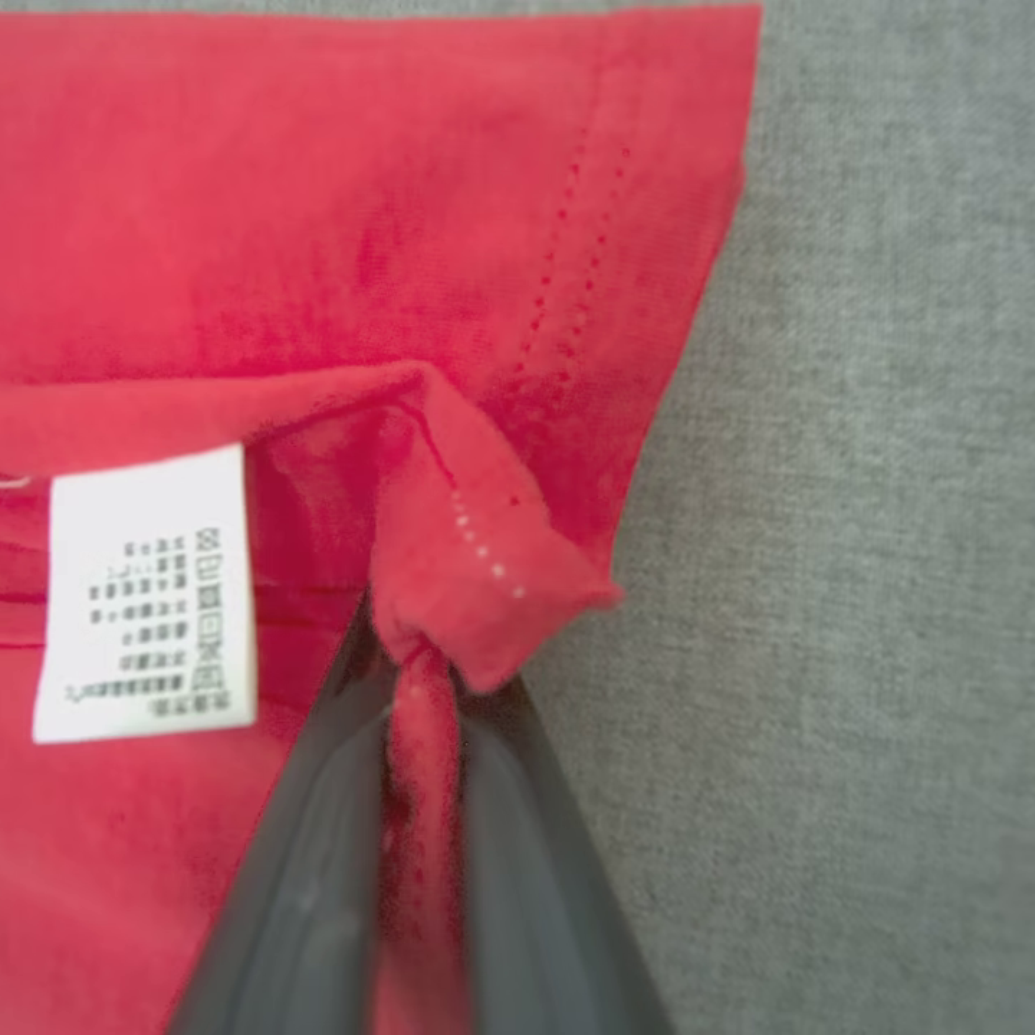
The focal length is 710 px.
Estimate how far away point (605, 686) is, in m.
0.09
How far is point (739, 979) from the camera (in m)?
0.09
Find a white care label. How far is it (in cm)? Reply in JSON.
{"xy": [147, 592], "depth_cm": 8.1}
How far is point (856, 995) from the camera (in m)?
0.09
